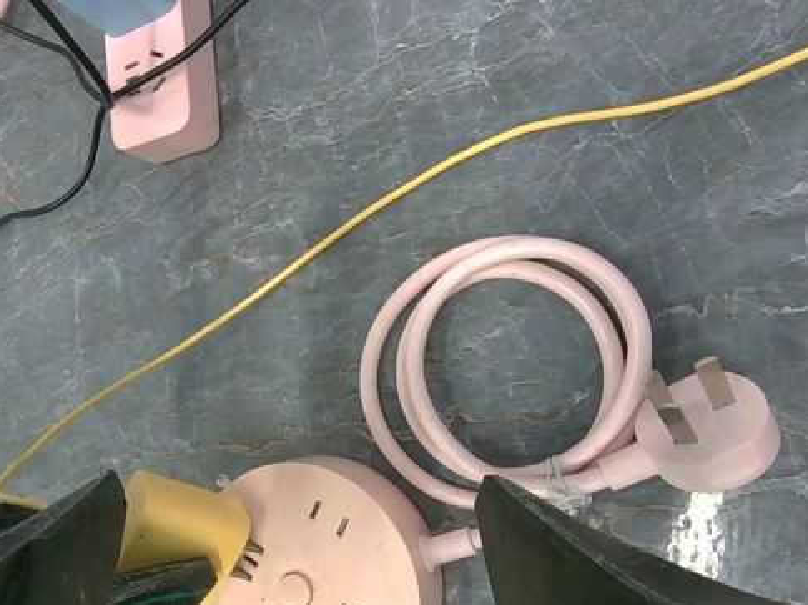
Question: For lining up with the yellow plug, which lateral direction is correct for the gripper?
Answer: left

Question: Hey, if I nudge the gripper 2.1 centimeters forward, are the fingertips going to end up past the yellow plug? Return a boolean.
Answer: False

